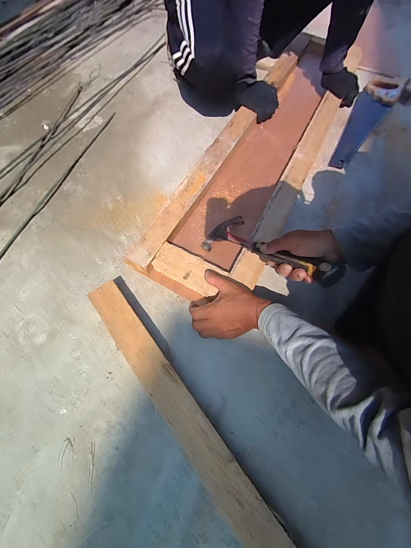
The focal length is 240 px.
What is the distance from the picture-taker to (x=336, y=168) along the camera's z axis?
0.70m

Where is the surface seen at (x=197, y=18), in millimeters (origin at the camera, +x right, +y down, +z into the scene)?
(-22, -646, 569)

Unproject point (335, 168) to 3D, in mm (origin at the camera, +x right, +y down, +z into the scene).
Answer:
(373, -311, 706)

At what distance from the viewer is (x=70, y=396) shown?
1.382ft

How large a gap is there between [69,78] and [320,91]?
933mm

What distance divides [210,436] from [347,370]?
0.23 metres

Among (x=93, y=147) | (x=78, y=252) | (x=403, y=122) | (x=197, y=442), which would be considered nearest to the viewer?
(x=197, y=442)

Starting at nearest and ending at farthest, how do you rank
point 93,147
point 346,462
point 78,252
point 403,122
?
point 346,462
point 78,252
point 93,147
point 403,122

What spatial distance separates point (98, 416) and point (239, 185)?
59.9 centimetres

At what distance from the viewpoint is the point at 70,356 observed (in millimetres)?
445

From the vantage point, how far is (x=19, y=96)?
0.78 m

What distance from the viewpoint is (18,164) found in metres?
0.64

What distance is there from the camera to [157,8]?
1.12m

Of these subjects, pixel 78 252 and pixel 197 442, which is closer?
pixel 197 442

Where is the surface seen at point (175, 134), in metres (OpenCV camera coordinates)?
(-0.095, -0.436, 0.718)

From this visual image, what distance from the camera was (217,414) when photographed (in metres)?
0.43

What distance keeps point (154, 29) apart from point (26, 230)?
1.22 m

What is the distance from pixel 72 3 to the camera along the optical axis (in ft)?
3.58

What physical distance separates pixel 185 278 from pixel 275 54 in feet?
3.12

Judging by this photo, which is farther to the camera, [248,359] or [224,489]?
[248,359]

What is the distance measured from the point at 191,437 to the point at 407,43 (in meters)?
1.85

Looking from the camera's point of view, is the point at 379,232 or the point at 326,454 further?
the point at 326,454

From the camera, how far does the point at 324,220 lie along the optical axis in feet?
2.06
